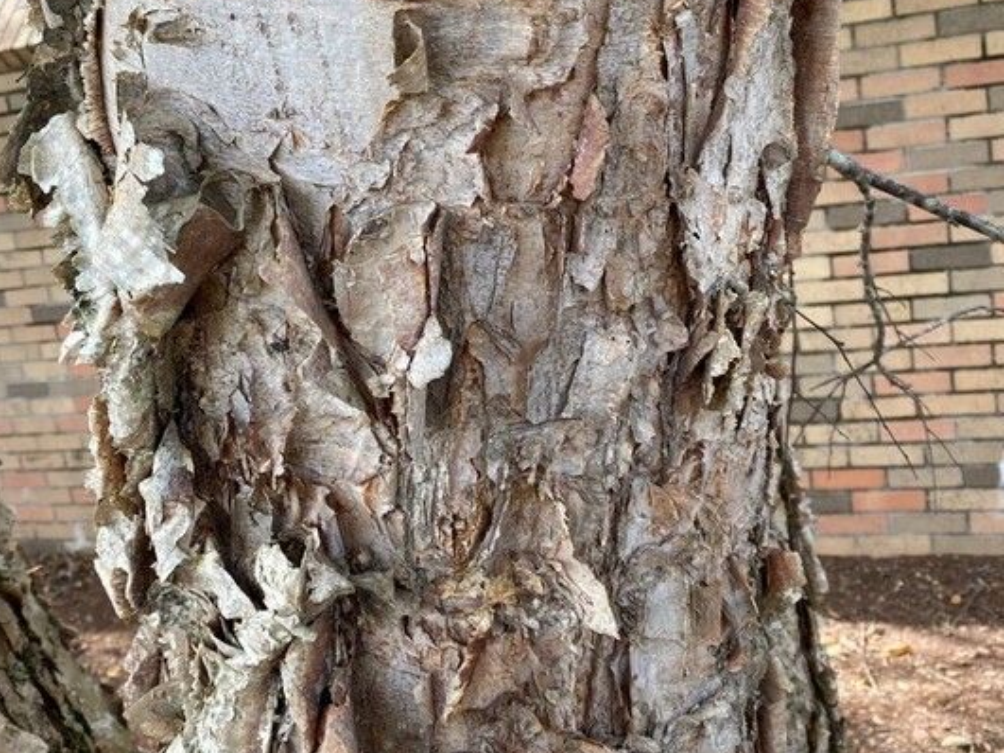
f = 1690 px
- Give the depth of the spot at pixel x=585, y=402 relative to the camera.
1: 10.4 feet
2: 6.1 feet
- 2
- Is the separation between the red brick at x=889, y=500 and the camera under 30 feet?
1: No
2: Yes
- 2
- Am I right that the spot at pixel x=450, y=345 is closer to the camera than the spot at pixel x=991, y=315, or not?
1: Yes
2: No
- 1
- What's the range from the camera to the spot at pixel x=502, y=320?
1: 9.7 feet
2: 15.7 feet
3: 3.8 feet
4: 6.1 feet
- 4
